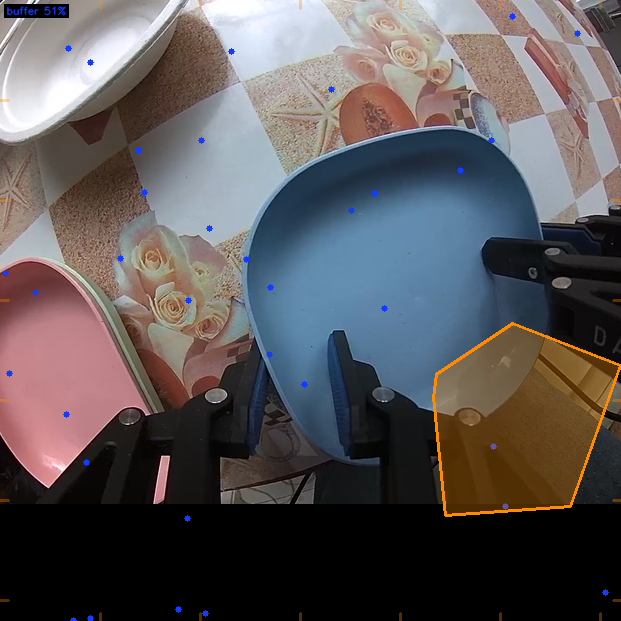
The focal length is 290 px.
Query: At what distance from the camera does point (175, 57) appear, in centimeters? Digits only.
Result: 12.2
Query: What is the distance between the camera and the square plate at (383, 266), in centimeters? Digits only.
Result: 11.9
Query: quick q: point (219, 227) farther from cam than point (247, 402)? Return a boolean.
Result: true
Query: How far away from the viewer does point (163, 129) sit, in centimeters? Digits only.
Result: 12.6
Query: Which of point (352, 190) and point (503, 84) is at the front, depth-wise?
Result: point (352, 190)
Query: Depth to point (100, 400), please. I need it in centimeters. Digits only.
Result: 13.0
